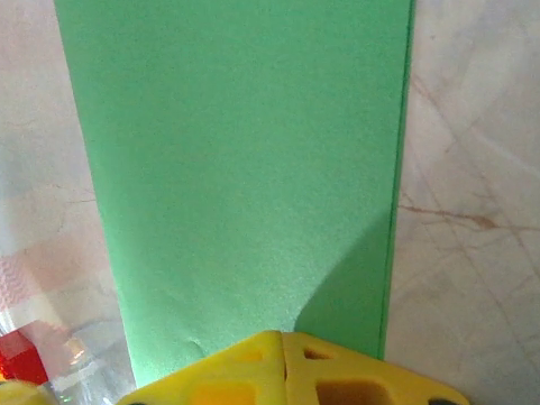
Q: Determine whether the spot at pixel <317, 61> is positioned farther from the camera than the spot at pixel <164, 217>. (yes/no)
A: No.
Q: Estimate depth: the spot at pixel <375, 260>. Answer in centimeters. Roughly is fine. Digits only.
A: 7
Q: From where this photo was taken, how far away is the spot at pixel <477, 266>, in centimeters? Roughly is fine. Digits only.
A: 5
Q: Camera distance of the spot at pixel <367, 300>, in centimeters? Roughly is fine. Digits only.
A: 7
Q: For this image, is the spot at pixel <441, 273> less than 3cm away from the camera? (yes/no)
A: No.
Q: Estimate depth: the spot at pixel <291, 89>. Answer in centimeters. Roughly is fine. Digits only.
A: 6
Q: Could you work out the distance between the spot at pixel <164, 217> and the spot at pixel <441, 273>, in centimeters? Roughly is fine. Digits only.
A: 7
